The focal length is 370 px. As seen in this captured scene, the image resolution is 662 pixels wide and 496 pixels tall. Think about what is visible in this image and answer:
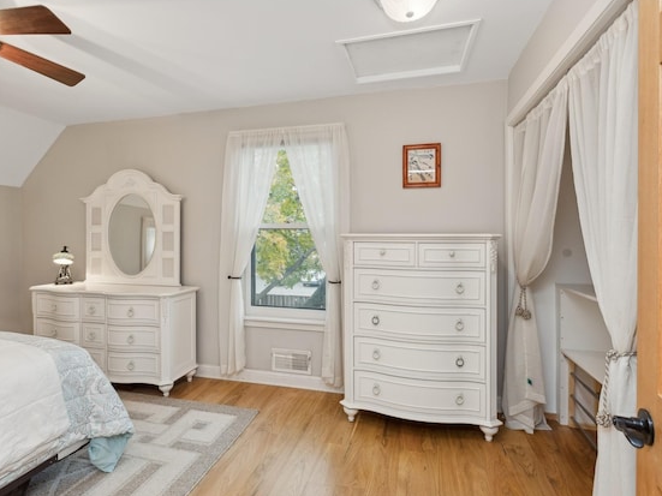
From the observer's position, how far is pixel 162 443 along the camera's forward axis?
226cm

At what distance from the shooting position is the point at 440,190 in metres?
2.90

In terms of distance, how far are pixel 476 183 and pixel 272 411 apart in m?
2.33

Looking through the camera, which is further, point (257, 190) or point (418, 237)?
point (257, 190)

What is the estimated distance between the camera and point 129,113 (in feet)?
11.0

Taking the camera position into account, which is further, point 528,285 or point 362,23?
point 528,285

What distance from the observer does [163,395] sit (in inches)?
117

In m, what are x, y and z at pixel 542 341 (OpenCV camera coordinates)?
(1.52, 0.67, 2.70)

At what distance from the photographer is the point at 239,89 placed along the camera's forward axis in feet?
9.40

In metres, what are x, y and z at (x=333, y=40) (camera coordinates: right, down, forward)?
(0.01, -1.24, 2.18)

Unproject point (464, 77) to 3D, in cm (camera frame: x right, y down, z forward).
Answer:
(97, -125, 273)

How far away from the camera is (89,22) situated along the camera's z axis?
6.32 feet

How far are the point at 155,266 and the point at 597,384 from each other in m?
3.55

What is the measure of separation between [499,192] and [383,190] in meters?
0.86

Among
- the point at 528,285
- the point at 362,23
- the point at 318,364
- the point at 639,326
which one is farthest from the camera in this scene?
the point at 318,364

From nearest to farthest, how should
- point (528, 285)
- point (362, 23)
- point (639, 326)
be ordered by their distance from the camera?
point (639, 326), point (362, 23), point (528, 285)

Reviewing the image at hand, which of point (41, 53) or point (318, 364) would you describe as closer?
point (41, 53)

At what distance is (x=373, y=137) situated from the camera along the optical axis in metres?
3.00

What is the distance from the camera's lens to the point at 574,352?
2.55 metres

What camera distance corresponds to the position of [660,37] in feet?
2.44

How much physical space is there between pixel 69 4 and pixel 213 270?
2.14 metres

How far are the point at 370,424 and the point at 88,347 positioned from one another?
2.42m

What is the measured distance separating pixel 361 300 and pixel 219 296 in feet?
4.77
